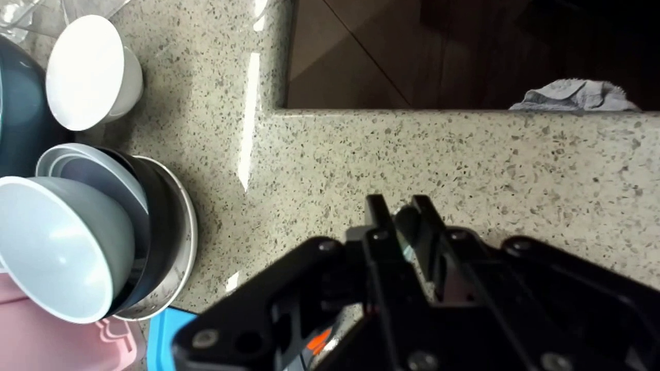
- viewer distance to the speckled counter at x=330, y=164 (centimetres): 35.3
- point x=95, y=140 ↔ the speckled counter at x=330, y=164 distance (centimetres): 32.5
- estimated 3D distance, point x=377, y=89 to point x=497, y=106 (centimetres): 50.7
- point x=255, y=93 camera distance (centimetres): 39.0
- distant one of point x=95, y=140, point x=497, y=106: point x=497, y=106
